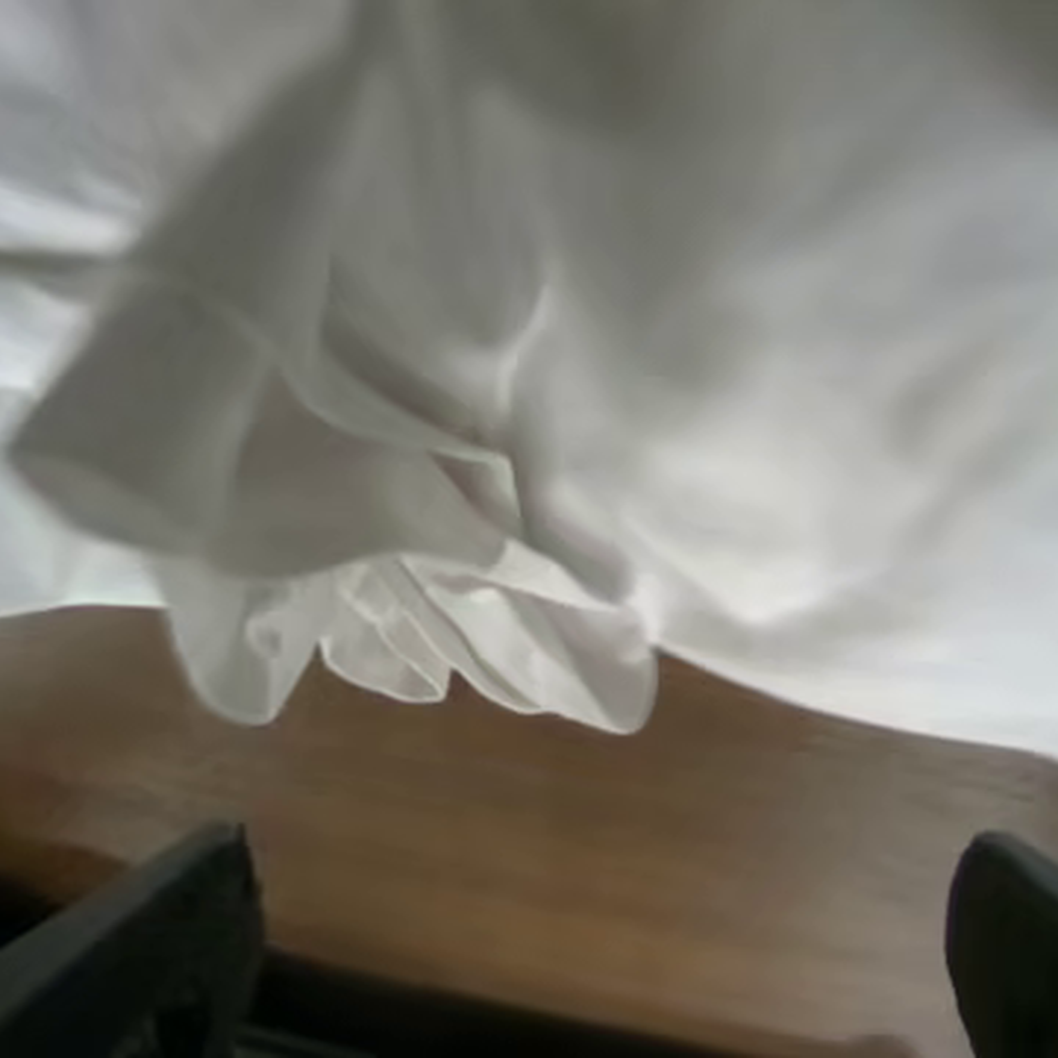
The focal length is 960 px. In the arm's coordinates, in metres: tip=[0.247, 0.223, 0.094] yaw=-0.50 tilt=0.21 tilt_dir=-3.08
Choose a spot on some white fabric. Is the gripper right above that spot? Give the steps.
White fabric: pixel (850, 383)
Going straight down, the gripper lands at: (698, 451)
Gap right in the image ≈ 0.026 m
Gap up in the image ≈ 0.013 m
Image right, in the arm's axes = (cos(yaw), sin(yaw)) = (cos(-0.50), sin(-0.50)) = (0.878, -0.479)
Image up, in the arm's axes = (-sin(yaw), cos(yaw)) = (0.479, 0.878)
Move = gap right × image right + gap up × image up = 0.026 × (0.878, -0.479) + 0.013 × (0.479, 0.878) = (0.029, -0.001) m
Target = tip + move = (0.247, 0.223) + (0.029, -0.001) = (0.276, 0.222) m
Distance to move = √(0.029² + (-0.001)²) = 0.029 m
Lined up (within 0.02 m)? 0.029 ≥ 0.02, so no
